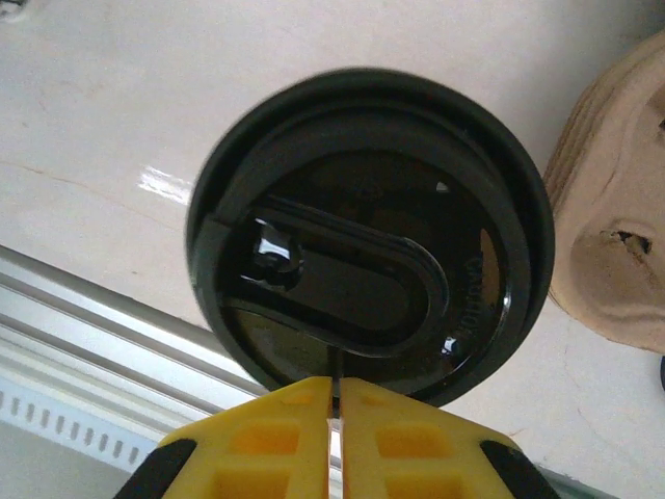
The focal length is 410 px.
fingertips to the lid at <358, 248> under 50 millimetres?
yep
